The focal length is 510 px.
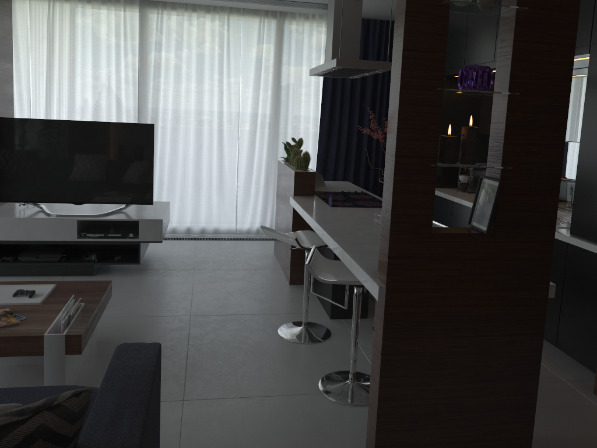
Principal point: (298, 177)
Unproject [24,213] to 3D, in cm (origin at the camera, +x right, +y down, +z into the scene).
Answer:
(-227, 30, 427)

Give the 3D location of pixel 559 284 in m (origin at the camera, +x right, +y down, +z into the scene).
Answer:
(1.66, 0.68, 3.29)

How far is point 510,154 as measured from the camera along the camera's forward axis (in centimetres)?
207

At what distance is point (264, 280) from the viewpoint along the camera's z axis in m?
4.43

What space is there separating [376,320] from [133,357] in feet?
3.17

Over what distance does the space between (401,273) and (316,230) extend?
1.20m

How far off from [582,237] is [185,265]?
3.24m

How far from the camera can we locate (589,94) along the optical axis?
10.1ft

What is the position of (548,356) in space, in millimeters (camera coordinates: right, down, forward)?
(1564, 1115, 3216)

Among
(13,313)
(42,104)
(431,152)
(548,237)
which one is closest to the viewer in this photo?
(431,152)

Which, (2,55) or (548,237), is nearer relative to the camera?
(548,237)

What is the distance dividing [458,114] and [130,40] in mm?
3544

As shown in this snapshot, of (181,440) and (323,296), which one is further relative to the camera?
(323,296)

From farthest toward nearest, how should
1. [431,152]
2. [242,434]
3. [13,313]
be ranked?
1. [13,313]
2. [242,434]
3. [431,152]

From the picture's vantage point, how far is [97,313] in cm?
278

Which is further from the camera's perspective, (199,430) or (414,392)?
(199,430)

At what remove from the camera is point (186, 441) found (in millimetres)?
2223

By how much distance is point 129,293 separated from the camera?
156 inches

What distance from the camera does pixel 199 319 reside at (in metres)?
3.52

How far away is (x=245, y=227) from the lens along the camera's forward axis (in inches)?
236

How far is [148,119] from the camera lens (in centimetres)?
570

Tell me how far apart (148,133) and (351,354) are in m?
2.65

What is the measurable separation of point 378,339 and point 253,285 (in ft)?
7.51
